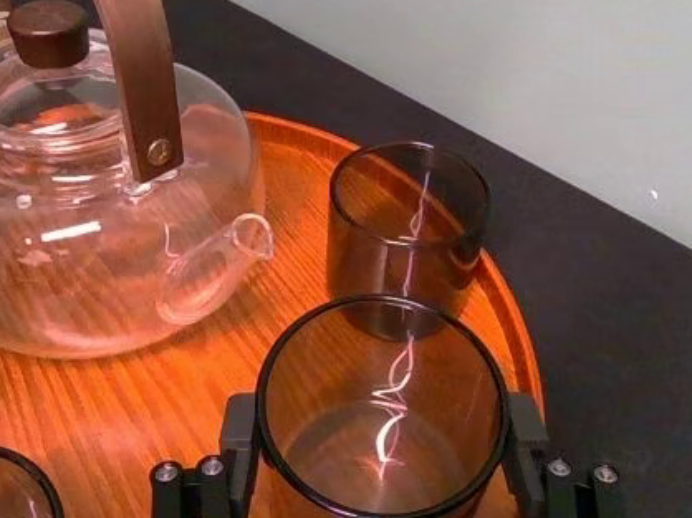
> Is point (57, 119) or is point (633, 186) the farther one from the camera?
point (633, 186)
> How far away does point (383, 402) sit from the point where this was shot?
209 mm
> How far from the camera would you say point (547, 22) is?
355 mm
